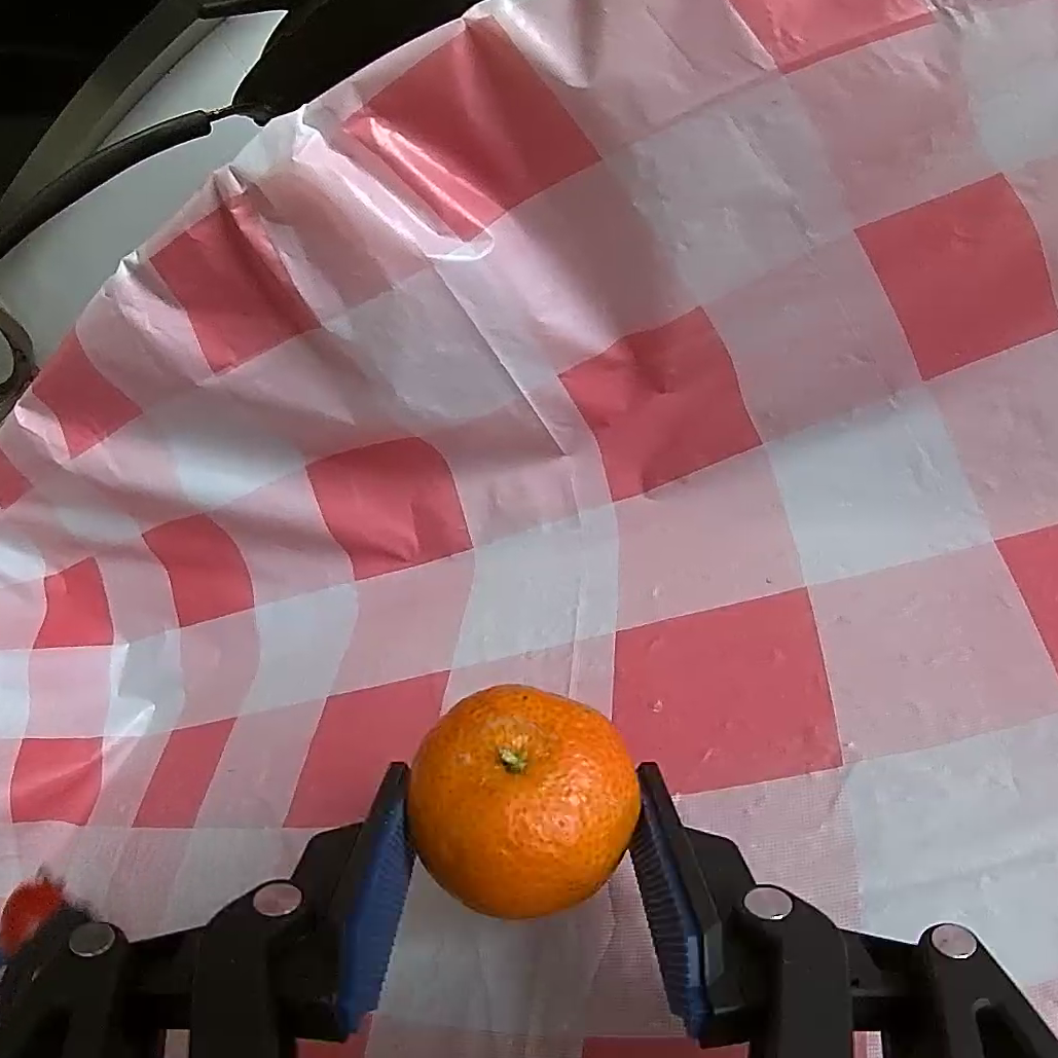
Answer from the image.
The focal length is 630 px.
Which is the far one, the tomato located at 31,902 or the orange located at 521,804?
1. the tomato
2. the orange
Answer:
1.
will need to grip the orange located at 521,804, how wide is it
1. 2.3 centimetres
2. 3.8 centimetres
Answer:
2.
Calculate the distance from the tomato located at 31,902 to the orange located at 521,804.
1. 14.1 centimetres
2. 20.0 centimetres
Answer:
2.
